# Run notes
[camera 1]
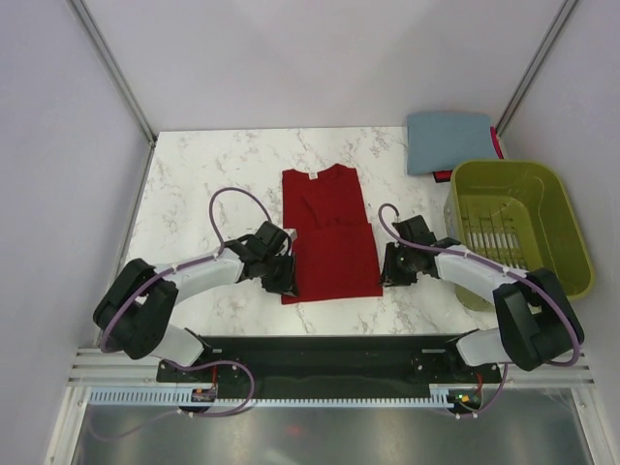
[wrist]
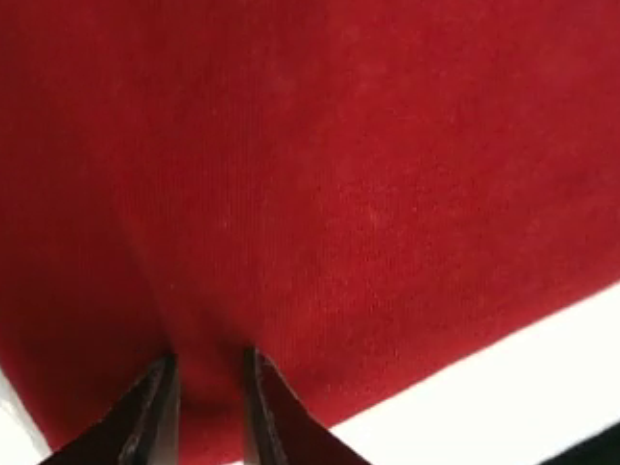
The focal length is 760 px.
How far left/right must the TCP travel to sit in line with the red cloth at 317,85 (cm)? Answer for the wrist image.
Right: 2.0 cm.
